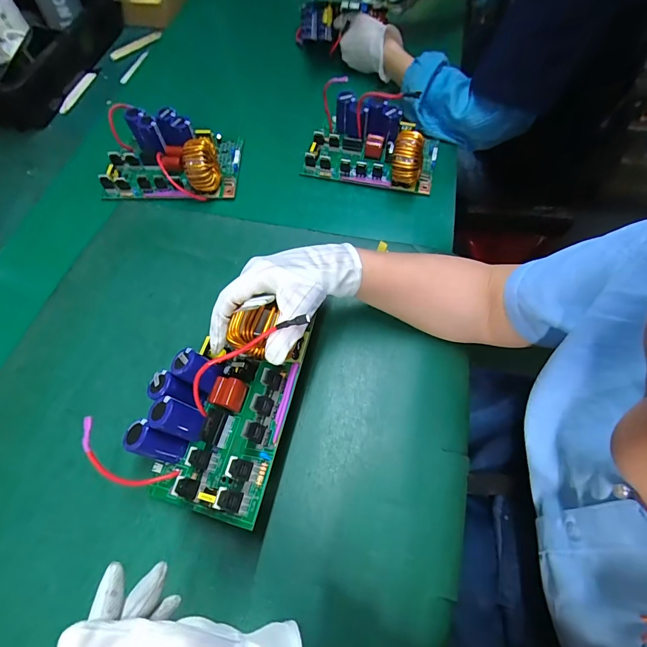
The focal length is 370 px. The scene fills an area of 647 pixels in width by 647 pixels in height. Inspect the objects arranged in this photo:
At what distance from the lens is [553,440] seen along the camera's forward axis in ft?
1.113

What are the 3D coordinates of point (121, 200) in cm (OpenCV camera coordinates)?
(-29.5, -18.1, 54.3)

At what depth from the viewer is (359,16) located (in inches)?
23.99

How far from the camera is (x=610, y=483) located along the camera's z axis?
0.810ft

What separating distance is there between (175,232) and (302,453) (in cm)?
34.0

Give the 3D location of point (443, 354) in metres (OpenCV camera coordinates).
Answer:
(0.138, 0.036, 0.426)

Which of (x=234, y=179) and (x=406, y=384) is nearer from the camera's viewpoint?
(x=406, y=384)

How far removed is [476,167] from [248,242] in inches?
21.07

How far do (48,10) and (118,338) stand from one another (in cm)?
68.7

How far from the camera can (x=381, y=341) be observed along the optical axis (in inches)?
16.76

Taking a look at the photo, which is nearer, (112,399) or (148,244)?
(112,399)

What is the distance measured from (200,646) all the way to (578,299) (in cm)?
36.1

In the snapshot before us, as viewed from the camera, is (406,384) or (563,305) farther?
(406,384)

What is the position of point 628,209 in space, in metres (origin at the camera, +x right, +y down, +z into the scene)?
(1.156, -0.432, 1.406)

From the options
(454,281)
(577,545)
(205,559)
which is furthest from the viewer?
(454,281)

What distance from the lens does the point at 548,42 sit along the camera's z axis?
0.469 m

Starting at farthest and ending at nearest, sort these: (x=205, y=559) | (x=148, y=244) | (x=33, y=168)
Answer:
(x=33, y=168) → (x=148, y=244) → (x=205, y=559)

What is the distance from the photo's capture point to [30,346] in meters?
0.424

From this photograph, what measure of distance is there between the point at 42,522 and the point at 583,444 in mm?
484

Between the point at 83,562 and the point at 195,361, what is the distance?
0.204 m

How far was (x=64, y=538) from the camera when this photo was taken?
1.132 ft

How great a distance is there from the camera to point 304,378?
408 mm

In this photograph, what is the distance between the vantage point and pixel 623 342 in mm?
276
